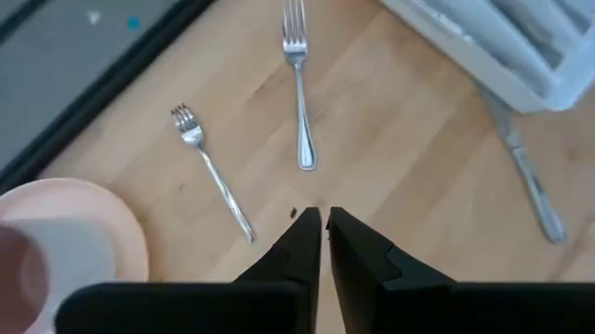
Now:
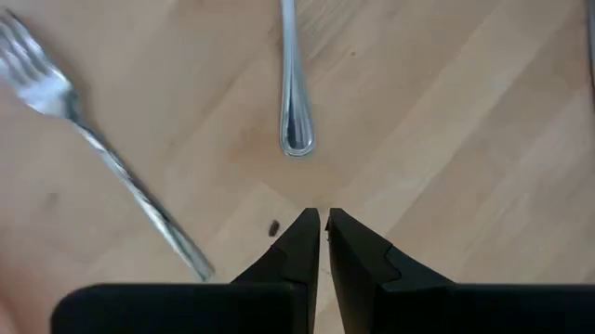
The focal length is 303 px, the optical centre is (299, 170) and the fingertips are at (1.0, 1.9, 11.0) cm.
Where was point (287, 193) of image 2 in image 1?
[302, 191]
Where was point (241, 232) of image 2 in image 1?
[274, 213]
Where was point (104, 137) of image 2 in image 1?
[211, 155]
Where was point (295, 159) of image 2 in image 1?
[306, 171]
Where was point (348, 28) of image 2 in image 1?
[334, 103]
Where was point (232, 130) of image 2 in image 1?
[273, 154]
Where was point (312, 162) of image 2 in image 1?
[316, 174]
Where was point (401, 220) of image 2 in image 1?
[375, 215]
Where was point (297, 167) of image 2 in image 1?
[307, 176]
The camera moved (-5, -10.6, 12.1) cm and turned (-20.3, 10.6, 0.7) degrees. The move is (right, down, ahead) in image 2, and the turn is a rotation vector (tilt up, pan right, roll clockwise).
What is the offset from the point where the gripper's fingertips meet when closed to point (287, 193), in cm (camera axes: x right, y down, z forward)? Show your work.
Match in image 1: (302, 191)
Lens distortion: small
Corrected for the turn = (302, 191) rotated by (20.3, -10.6, -0.7) degrees = (243, 81)
Parallax in y = 81 - 193 = -112 px
Pixels from centre = 81 - 170 = -89 px
Depth = (focal length * move down - pixels from centre * move ahead) / parallax = (303 * (-10.6) - (-89) * 12.1) / (-112) = (-3211.8 - (-1076.9)) / (-112) = -2134.9 / (-112) = 19.1 cm
Right of the camera = (x - centre x) * depth / focal length = (287 - 299) * 19.1 / 303 = -0.8 cm
Down from the camera = (y - centre y) * depth / focal length = (193 - 170) * 19.1 / 303 = 1.4 cm
Offset = (right, down, depth) - fingertips = (-0.8, 1.4, 19.1) - (1.0, 1.9, 11.0) = (-1.8, -0.5, 8.1) cm
Would the fingertips close on that exact spot? no
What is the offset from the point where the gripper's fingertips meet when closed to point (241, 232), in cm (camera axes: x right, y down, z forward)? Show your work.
Match in image 1: (274, 213)
Lens distortion: small
Corrected for the turn = (274, 213) rotated by (20.3, -10.6, -0.7) degrees = (215, 104)
Parallax in y = 104 - 232 = -128 px
Pixels from centre = 104 - 170 = -66 px
Depth = (focal length * move down - pixels from centre * move ahead) / parallax = (303 * (-10.6) - (-66) * 12.1) / (-128) = (-3211.8 - (-798.6)) / (-128) = -2413.2 / (-128) = 18.9 cm
Right of the camera = (x - centre x) * depth / focal length = (241 - 299) * 18.9 / 303 = -3.6 cm
Down from the camera = (y - centre y) * depth / focal length = (232 - 170) * 18.9 / 303 = 3.9 cm
Offset = (right, down, depth) - fingertips = (-3.6, 3.9, 18.9) - (1.0, 1.9, 11.0) = (-4.6, 2.0, 7.9) cm
Would the fingertips close on that exact spot? no
